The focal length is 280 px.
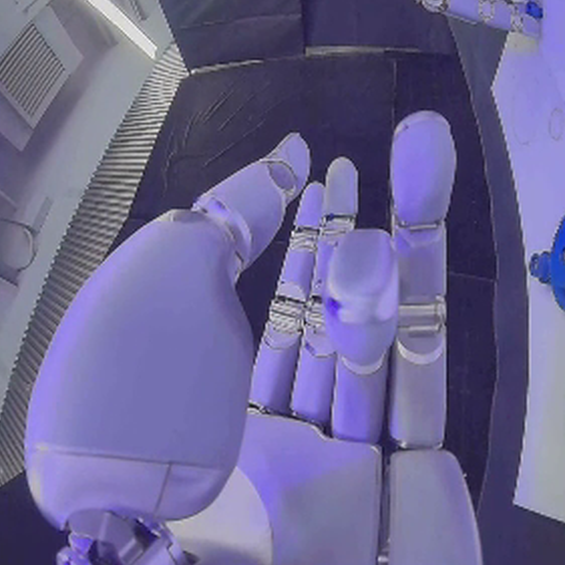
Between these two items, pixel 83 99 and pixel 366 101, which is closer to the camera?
pixel 366 101

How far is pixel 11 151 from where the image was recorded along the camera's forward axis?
113.7 centimetres

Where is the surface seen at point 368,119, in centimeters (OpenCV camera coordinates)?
(33.0, -46.7, 91.8)

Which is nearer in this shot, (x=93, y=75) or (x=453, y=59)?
(x=453, y=59)

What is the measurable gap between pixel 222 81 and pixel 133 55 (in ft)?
3.420

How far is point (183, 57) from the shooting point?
115.5 cm

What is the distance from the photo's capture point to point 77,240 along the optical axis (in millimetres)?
1132

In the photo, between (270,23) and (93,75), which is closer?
(270,23)

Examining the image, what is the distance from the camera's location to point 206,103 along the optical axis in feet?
3.703

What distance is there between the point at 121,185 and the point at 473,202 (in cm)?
146.9

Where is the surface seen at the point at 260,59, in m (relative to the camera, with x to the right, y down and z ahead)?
(-0.080, -0.842, 1.123)

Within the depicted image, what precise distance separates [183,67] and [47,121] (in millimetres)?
1119

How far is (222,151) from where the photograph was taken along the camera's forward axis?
1023mm

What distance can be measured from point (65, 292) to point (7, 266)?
2.178 ft

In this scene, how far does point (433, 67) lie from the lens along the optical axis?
3.092ft

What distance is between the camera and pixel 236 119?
1.050 metres

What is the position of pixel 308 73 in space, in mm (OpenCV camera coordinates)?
(132, -706, 1037)

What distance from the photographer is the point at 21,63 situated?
968 mm

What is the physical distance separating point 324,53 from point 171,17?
2.428 feet

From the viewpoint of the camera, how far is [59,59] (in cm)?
121.3

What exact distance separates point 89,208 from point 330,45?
1.359 m
